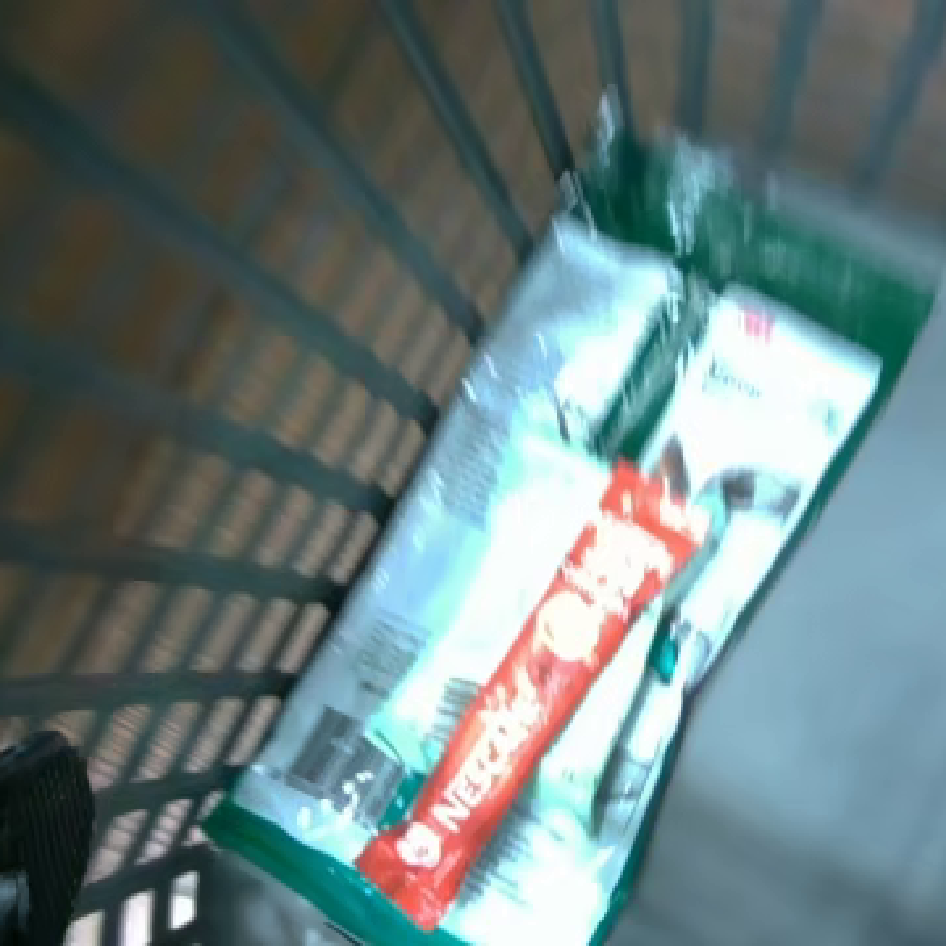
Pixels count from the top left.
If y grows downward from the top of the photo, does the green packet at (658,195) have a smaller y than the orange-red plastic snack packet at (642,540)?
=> yes
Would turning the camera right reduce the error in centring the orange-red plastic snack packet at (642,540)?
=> yes
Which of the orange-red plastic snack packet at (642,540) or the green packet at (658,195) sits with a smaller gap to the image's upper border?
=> the green packet
